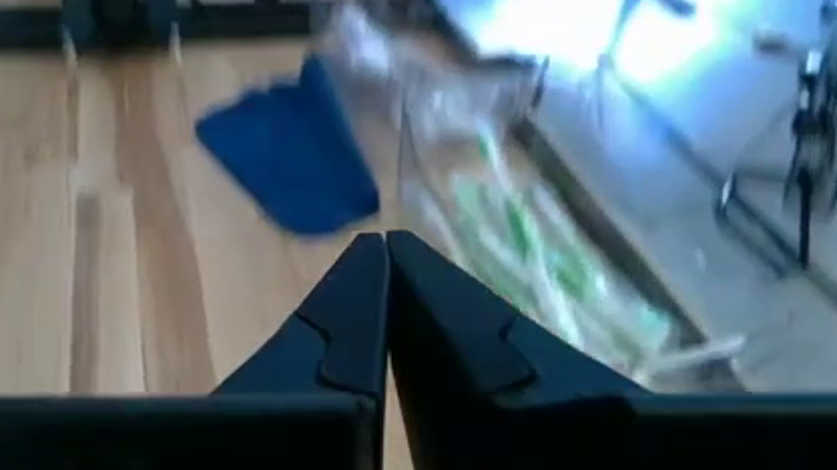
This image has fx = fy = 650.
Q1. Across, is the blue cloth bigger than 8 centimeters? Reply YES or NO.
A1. YES

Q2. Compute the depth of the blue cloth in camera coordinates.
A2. 60.4 centimeters

